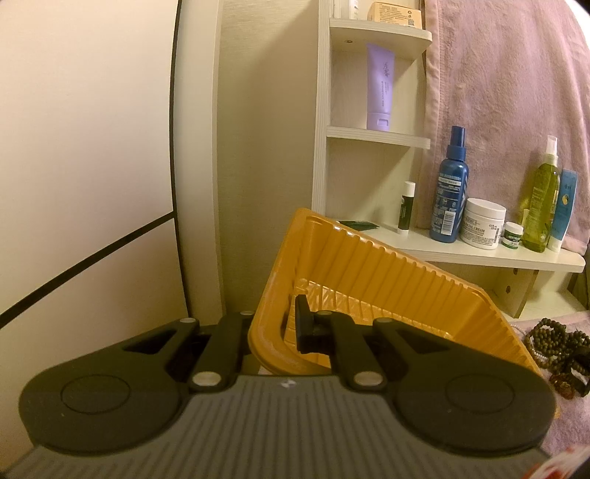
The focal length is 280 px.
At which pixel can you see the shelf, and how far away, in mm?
(479, 254), 289 mm

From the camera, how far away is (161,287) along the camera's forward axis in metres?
0.372

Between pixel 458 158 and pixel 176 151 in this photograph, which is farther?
pixel 176 151

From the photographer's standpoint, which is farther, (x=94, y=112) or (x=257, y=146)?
(x=257, y=146)

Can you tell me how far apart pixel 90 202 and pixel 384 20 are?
1.242ft

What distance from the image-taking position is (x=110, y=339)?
0.855 ft

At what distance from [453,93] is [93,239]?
481 millimetres

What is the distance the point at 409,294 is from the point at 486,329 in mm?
108

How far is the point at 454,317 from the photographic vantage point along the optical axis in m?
0.279

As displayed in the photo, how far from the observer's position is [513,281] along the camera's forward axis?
1.075ft

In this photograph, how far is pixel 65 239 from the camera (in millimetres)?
201

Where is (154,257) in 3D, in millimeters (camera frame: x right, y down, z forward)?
(-185, 34, 351)

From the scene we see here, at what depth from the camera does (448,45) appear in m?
0.267

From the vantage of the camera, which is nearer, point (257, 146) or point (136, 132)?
point (136, 132)

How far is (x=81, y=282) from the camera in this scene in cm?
22.2

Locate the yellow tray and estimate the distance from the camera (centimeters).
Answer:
(387, 279), 27.3 centimeters

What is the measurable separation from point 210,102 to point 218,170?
0.357 feet

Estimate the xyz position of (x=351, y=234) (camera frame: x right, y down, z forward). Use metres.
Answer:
(0.063, 0.001, 0.265)

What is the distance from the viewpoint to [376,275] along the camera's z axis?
272mm
